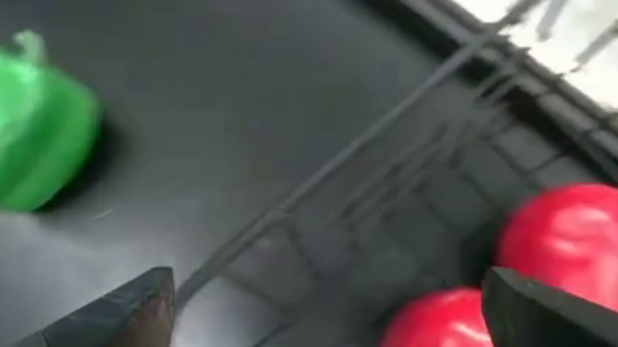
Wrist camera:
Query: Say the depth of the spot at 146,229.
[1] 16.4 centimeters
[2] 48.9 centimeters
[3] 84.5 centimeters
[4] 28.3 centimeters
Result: [4]
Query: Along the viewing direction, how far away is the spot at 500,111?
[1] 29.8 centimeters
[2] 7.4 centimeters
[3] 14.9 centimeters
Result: [1]
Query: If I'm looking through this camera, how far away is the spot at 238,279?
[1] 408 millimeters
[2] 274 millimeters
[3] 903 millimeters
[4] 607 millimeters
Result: [2]
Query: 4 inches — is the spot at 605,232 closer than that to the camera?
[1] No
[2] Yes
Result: [1]
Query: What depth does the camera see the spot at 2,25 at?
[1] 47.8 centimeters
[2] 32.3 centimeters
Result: [2]
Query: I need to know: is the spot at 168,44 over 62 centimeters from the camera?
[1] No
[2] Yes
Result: [1]
